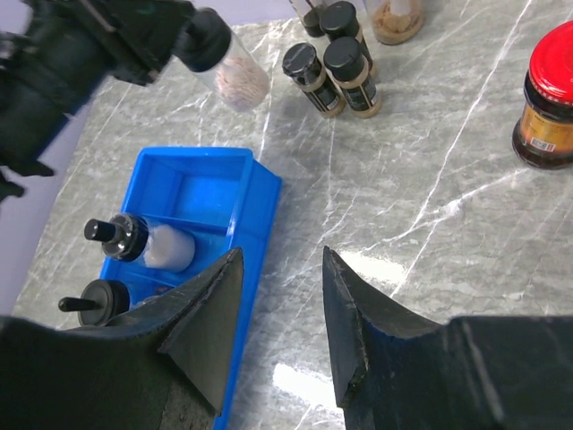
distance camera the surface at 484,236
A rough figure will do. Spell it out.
thirty-five centimetres

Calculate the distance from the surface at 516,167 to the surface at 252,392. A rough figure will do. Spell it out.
thirty-nine centimetres

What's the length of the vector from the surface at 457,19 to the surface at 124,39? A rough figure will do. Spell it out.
thirty-eight centimetres

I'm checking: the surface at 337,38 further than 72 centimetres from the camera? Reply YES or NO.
NO

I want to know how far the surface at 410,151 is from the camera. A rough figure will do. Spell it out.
forty-one centimetres

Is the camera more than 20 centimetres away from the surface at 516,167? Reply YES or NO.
YES

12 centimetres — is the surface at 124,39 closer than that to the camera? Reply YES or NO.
NO

